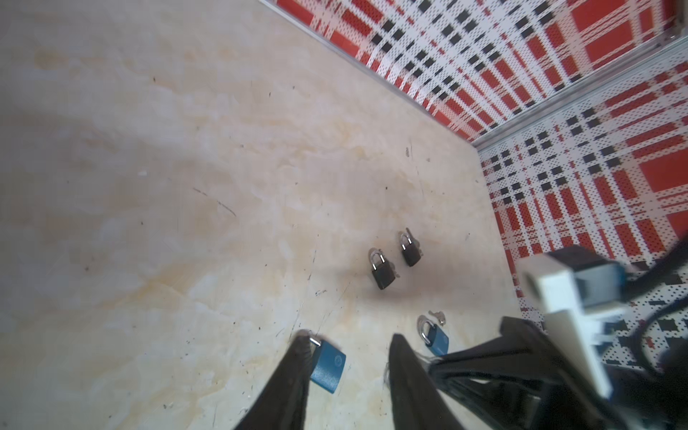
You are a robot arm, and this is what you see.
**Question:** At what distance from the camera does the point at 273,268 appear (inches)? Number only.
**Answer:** 10.6

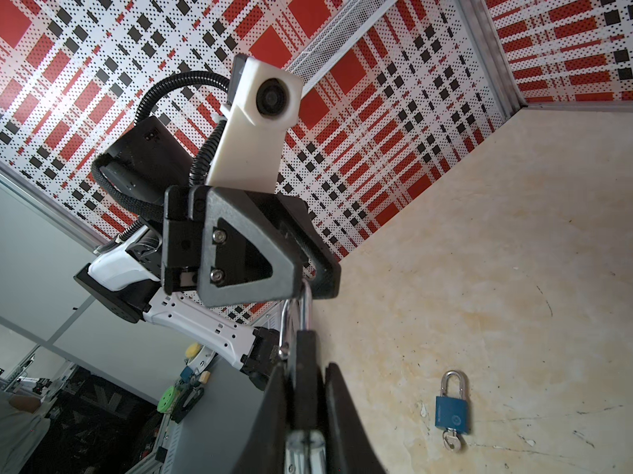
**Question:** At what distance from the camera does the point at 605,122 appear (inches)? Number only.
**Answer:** 19.7

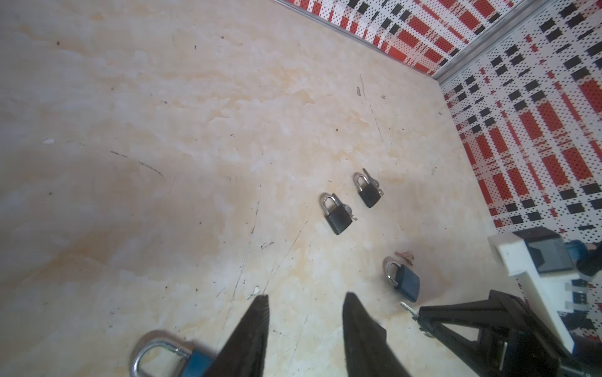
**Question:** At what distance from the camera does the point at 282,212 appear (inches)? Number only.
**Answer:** 10.5

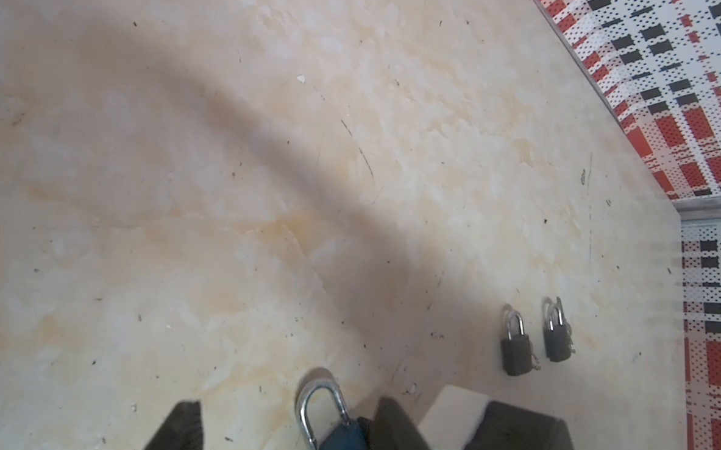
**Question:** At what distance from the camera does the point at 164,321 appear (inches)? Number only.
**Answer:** 7.7

